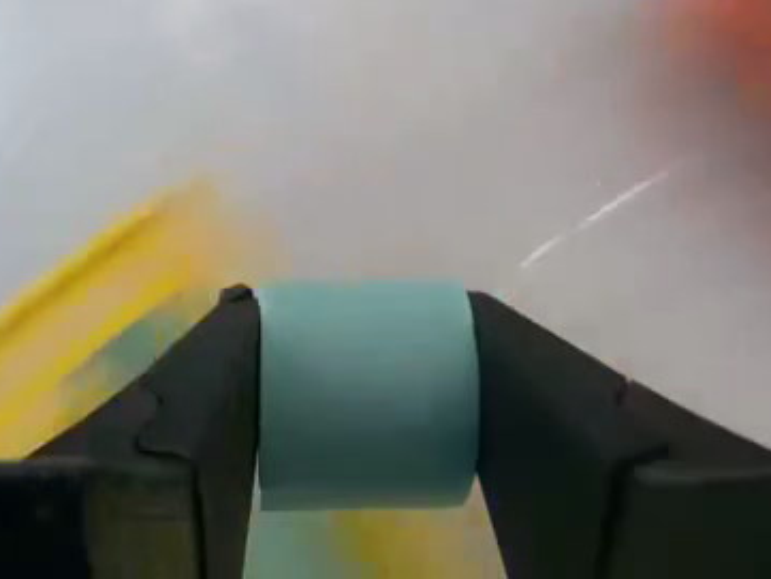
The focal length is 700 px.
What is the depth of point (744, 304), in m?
0.223
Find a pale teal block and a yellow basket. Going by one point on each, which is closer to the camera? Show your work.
Pale teal block: pixel (362, 387), depth ≈ 8.7 cm
Yellow basket: pixel (26, 353), depth ≈ 22.7 cm
Depths: 8.7 < 22.7
Closer to the camera: pale teal block
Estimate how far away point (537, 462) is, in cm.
7.5
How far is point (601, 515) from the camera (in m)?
0.063
